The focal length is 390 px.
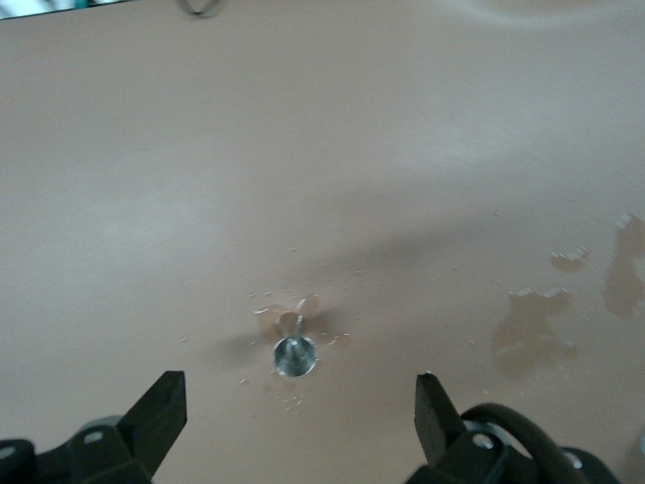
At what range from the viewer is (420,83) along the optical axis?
1.784 feet

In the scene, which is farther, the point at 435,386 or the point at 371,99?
the point at 371,99

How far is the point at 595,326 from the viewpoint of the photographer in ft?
2.02

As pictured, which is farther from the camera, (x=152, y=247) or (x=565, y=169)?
(x=565, y=169)

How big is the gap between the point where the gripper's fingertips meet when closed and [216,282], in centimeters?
39.2

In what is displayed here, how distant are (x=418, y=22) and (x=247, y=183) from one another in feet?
1.06

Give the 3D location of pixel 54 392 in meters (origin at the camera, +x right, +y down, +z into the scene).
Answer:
(-0.360, 0.194, 0.514)

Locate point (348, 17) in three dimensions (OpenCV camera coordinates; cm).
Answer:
(3.0, -30.9, 52.3)

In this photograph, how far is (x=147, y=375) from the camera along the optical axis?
52.8cm

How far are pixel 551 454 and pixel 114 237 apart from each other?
1.748 ft

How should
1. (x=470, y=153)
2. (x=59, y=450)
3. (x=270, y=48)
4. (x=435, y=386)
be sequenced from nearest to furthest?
1. (x=59, y=450)
2. (x=435, y=386)
3. (x=270, y=48)
4. (x=470, y=153)

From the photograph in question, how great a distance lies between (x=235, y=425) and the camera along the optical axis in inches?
21.67

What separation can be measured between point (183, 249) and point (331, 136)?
250 millimetres

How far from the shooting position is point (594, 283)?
609 mm

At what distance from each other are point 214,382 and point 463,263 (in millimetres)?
395

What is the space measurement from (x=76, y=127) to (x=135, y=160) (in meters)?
0.08

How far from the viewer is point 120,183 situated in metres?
0.50

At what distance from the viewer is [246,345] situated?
0.54 metres

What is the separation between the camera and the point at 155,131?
50.4 cm

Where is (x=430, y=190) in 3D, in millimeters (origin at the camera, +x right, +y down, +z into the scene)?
(151, -81, 559)

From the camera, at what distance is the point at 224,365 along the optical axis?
0.54 m

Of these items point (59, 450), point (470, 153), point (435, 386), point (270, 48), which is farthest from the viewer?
point (470, 153)

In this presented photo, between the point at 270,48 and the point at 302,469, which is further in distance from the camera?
the point at 302,469

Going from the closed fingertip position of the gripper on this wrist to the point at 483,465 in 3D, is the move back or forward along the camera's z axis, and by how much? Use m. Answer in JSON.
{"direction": "back", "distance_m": 0.069}

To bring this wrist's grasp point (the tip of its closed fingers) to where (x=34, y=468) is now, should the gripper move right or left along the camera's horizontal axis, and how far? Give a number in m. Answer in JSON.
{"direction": "left", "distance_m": 0.064}

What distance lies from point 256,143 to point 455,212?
0.976 ft

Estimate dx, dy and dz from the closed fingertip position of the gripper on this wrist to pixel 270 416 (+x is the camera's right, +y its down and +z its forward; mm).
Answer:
(-68, 181, 392)
